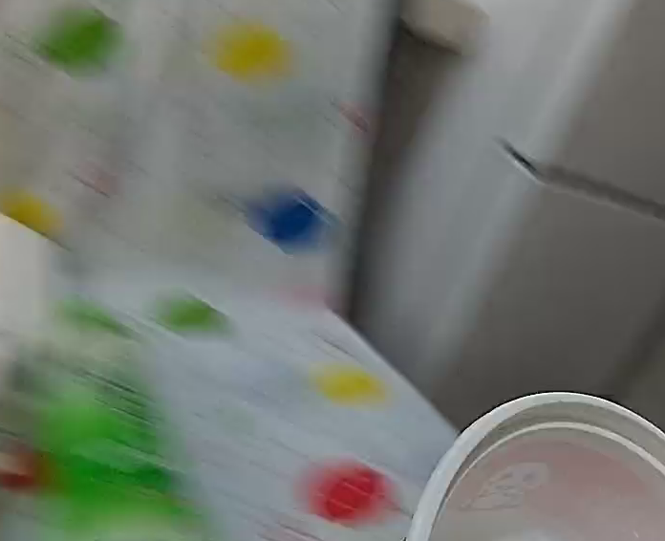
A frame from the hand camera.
pixel (x=170, y=423) observed depth ... 12.7 inches
distance camera to the spotted desk at pixel (x=172, y=97) ... 15.0 inches
sensor-to-pixel (x=620, y=458) distance ... 5.7 inches
viewer distance to pixel (x=263, y=91) ... 16.1 inches
closer to camera (pixel (x=634, y=257) vs pixel (x=53, y=255)) ... Pixel (x=53, y=255)
nearer item, pixel (x=557, y=85) vs pixel (x=656, y=186) ... Pixel (x=557, y=85)
3D dist the spotted desk at pixel (x=172, y=97) to pixel (x=634, y=257) ... 23.8 inches
